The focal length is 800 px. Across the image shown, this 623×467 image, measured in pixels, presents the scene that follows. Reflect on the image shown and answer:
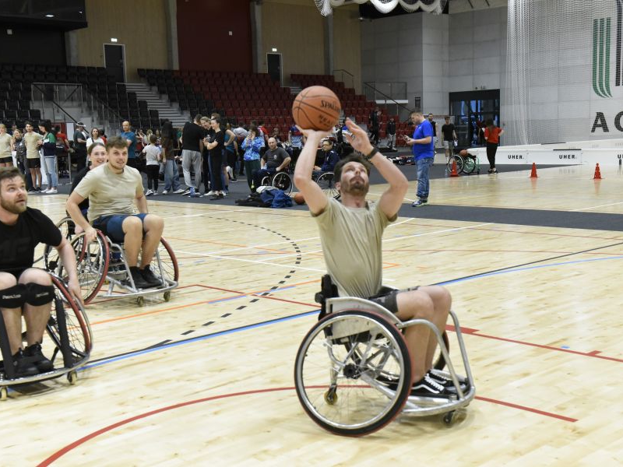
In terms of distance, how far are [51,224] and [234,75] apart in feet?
85.8

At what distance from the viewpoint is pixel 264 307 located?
548 centimetres

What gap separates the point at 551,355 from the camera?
4112 millimetres

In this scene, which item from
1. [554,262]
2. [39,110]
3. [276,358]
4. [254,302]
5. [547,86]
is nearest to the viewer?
[276,358]

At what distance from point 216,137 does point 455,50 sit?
2077 centimetres

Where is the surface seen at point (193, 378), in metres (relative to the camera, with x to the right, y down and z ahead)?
(-0.58, 0.71, 3.90)

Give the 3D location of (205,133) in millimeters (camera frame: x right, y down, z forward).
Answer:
(-1911, -1799, 14387)

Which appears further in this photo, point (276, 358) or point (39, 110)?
point (39, 110)

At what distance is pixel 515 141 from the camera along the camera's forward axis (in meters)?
26.1

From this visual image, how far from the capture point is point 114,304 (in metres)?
5.82

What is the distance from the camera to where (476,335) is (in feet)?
14.9

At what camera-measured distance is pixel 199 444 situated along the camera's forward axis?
3071 mm

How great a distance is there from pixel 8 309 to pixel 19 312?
0.20ft

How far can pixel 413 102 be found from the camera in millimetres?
32414

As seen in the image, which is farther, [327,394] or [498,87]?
[498,87]

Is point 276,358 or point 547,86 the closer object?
point 276,358

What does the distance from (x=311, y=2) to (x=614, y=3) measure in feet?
40.4

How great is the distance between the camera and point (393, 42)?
32.8 metres

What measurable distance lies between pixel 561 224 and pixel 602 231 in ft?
2.52

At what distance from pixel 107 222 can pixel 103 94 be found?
20.1m

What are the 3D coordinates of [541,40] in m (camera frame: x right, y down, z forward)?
(7.47, -6.26, 26.00)

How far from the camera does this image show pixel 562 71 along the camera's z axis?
88.3 feet

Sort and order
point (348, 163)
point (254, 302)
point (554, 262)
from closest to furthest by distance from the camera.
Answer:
point (348, 163)
point (254, 302)
point (554, 262)
